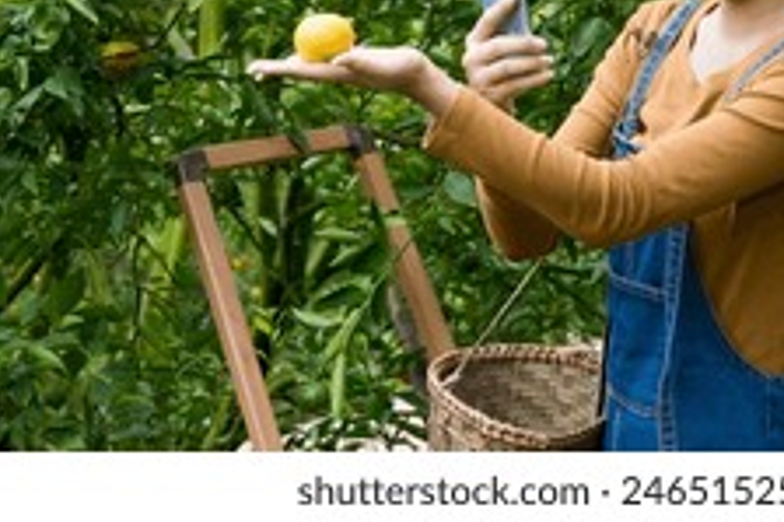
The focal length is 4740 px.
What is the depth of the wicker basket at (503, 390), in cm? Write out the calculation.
Opposite edges: (428, 397), (599, 397)
True size ≈ 18.0 cm
Size in pixels = 599 - 428 = 171 px
Distance = focal length × true size / size in pixels = 4740 × 18.0 / 171 = 498.9 cm
